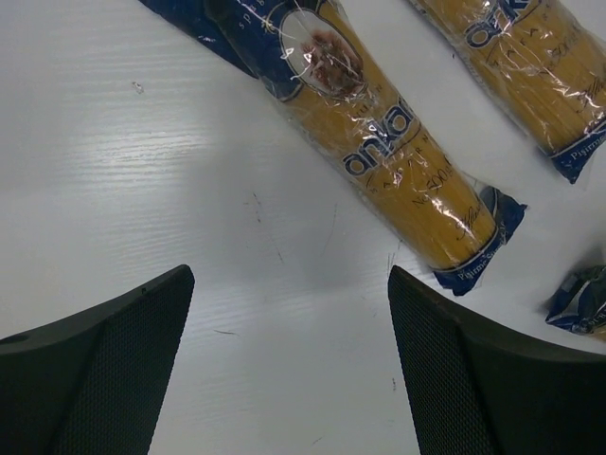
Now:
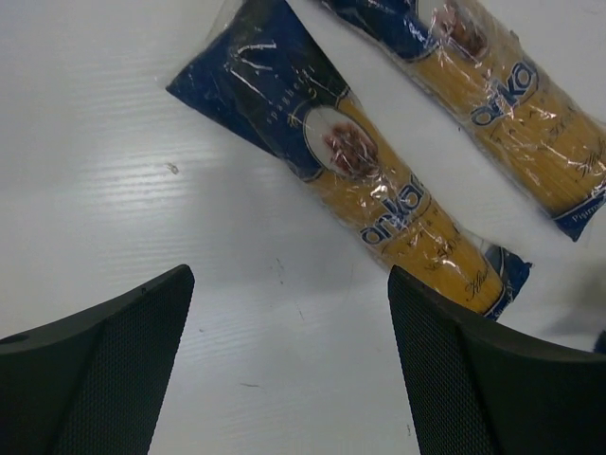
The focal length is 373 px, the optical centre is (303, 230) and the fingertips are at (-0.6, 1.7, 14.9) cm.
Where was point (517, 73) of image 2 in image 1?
out of view
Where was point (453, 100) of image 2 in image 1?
[446, 15]
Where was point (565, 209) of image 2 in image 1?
[564, 145]
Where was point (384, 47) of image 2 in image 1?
out of view
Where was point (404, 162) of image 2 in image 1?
[392, 83]
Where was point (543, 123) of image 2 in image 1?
[544, 43]
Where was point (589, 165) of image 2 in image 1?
[592, 94]
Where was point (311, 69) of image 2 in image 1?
out of view
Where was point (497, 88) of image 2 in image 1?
[496, 1]
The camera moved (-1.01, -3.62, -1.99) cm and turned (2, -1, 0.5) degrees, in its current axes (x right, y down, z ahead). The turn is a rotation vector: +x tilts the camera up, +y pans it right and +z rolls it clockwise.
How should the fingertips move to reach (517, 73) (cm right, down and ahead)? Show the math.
Match in image 1: out of view, so can't triangulate
Depth ≈ 23.6 cm
Right of the camera ≈ 13.7 cm
Down from the camera ≈ -10.1 cm
From the fingertips = (right, down, depth) − fingertips = (13.7, -10.1, 23.6) − (-0.6, 1.7, 14.9) = (14.3, -11.8, 8.7) cm
Between the fingers? no
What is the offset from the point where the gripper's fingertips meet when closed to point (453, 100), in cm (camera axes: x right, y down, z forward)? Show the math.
Match in image 1: (446, 15)
Lens distortion: small
With the camera's turn undone = (446, 15) rotated by (-2, 1, -0.5) degrees = (449, 29)
Disparity in y = 29 − 100 = -71 px
Pixels from centre = 29 − 230 = -201 px
Depth = (focal length × move down − pixels from centre × move ahead) / disparity = (373 × (-3.62) − (-201) × (-1.99)) / (-71) = (-1350.26 − 399.99) / (-71) = -1750.25 / (-71) = 24.7 cm
Right of the camera ≈ 10.0 cm
Down from the camera ≈ -8.7 cm
From the fingertips = (right, down, depth) − fingertips = (10.0, -8.7, 24.7) − (-0.6, 1.7, 14.9) = (10.6, -10.4, 9.8) cm
Between the fingers? no
